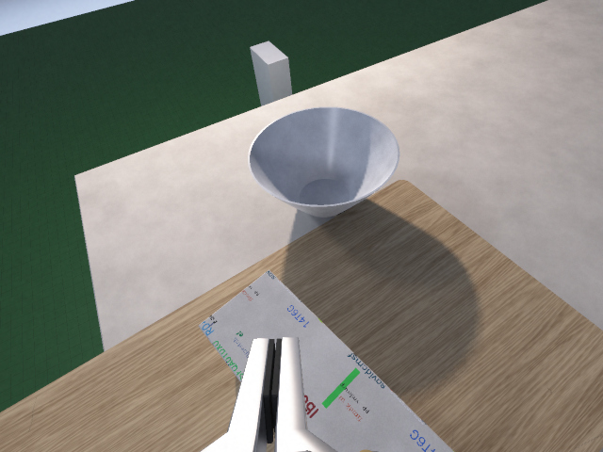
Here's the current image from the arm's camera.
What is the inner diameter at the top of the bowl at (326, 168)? 18 centimetres
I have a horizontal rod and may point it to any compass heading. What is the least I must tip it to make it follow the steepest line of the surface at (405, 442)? 0°
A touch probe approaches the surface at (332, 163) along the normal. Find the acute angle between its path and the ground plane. 35°
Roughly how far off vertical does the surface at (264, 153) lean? 32°
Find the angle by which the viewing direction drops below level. 52°
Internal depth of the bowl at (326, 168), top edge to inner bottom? 8 centimetres
